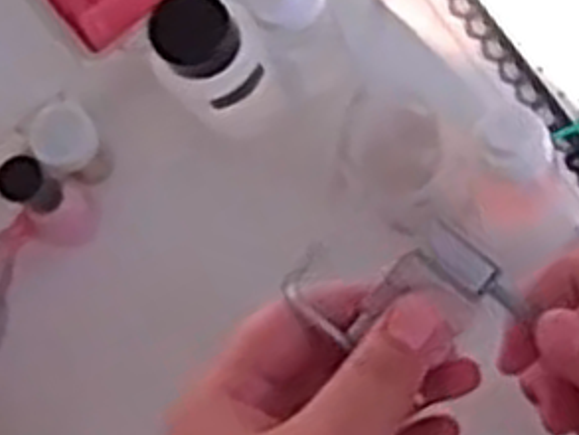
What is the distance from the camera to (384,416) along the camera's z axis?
0.426 m

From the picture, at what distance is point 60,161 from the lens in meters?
0.731

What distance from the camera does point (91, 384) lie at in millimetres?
752

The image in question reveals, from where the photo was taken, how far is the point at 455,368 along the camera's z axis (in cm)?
45.8

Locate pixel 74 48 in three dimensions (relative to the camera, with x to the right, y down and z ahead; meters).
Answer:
(-0.107, -0.085, 0.746)

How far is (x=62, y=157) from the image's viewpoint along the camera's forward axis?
728 millimetres

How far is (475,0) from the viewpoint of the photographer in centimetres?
74.3

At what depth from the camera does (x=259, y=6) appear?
628mm

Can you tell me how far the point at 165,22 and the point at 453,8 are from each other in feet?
0.559

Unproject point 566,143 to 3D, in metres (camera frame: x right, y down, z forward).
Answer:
(0.136, -0.036, 0.714)

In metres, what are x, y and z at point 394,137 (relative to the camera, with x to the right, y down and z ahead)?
(0.045, -0.034, 0.631)

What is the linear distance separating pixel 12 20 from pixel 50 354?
0.556 feet

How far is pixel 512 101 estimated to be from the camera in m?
0.729

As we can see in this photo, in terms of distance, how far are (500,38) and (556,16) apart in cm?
3.1

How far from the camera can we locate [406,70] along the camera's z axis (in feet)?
2.452
